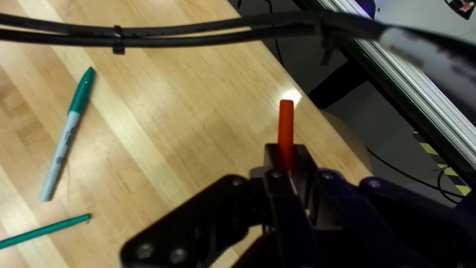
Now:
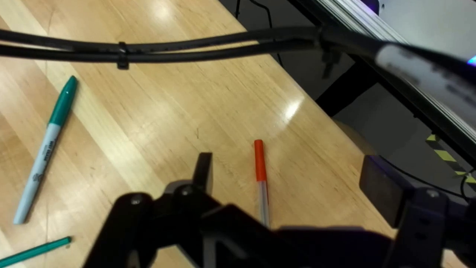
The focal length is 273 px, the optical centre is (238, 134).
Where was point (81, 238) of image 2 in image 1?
[99, 215]
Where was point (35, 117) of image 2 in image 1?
[56, 105]
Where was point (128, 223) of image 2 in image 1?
on the gripper
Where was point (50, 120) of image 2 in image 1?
[70, 108]
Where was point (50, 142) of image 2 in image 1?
[71, 128]
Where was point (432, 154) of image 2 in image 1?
[418, 147]
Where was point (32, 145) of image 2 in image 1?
[54, 130]
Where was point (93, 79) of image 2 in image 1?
[109, 70]
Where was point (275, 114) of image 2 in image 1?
[274, 110]
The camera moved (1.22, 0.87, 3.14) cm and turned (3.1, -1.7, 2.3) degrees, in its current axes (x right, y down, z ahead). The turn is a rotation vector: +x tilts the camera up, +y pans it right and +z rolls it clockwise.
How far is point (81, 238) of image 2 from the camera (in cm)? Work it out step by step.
In image 1: (99, 215)
Lens distortion: small
Without the rotation = (99, 215) rotated by (-3.1, 1.7, -2.3) degrees = (110, 235)
Parallax in x = 110 − 81 = 29 px
Pixels from centre = 110 − 238 = -128 px
Depth = (focal length × move right − pixels from centre × move ahead) / parallax = (273 × 1.22 − (-128) × 3.14) / 29 = (333.06 − (-401.92)) / 29 = 734.98 / 29 = 25.3 cm
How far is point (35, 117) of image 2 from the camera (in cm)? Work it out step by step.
In image 1: (56, 105)
Lens distortion: small
Without the rotation = (56, 105) rotated by (-3.1, 1.7, -2.3) degrees = (67, 127)
Parallax in x = 67 − 35 = 32 px
Pixels from centre = 67 − 238 = -171 px
Depth = (focal length × move right − pixels from centre × move ahead) / parallax = (273 × 1.22 − (-171) × 3.14) / 32 = (333.06 − (-536.94)) / 32 = 870 / 32 = 27.2 cm
